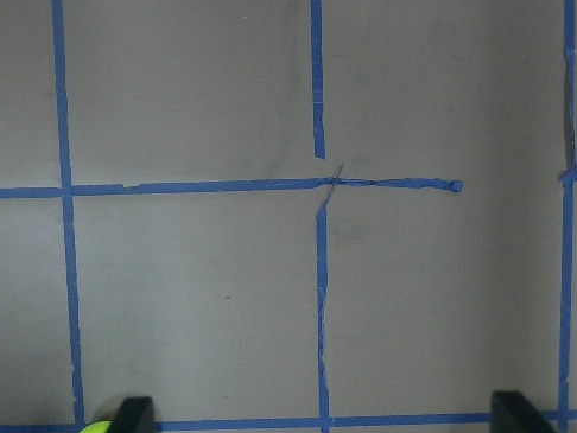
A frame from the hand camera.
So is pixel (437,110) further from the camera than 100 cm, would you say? no
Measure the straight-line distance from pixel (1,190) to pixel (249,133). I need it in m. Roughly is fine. That's roughly 0.25 m.
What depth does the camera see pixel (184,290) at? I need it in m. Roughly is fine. Somewhere near 0.54 m.
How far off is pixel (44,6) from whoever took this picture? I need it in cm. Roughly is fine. Around 51 cm.
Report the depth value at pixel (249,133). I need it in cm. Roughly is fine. About 52 cm from the camera.
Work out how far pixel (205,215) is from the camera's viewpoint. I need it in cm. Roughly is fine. Approximately 53 cm.
